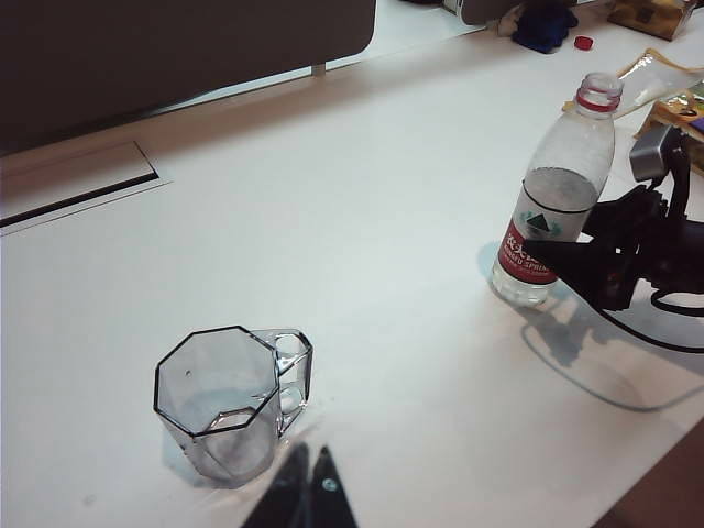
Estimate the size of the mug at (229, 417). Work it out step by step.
Real size ≈ 11.6 cm
Endpoints: (225, 480), (236, 325)
Size in the image = √((236 − 225)² + (480 − 325)²) = 155 px
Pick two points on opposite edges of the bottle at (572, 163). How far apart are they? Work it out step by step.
Real size ≈ 22.5 cm
Endpoints: (505, 298), (615, 77)
Size in the image = √((615 − 505)² + (298 − 77)²) = 247 px
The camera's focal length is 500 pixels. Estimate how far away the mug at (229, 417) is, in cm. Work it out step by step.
Distance = focal length × real size / size in the image = 500 × 11.6 / 155 = 37.4 cm
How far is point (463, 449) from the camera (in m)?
0.406
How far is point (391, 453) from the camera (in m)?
0.400
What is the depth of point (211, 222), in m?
0.573
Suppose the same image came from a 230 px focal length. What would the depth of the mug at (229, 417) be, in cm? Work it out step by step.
Distance = focal length × real size / size in the image = 230 × 11.6 / 155 = 17.2 cm
